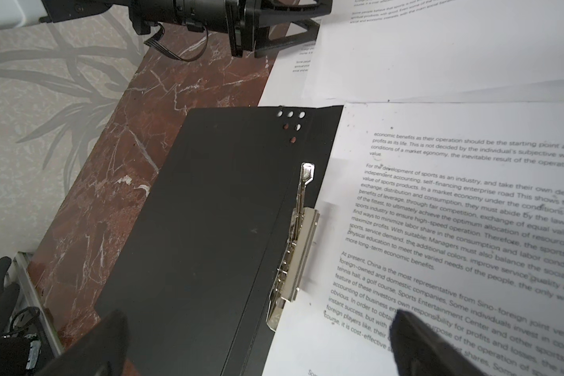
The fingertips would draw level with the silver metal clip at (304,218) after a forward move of 11.7 cm.
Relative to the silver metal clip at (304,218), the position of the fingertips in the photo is lower.
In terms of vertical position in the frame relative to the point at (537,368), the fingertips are further up.
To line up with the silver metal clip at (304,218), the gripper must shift right.
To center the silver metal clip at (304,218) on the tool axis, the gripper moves 4.2 cm right and 4.4 cm down.
